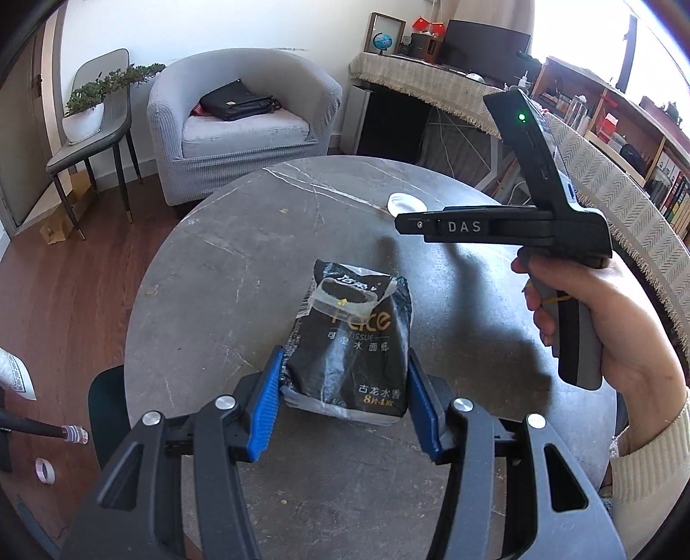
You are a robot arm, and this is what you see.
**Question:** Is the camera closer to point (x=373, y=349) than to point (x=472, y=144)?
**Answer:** yes

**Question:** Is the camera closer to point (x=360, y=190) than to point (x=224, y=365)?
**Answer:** no

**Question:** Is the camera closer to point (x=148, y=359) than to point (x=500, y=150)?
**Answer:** yes

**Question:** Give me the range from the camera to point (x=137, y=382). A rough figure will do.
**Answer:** 11 cm, roughly.

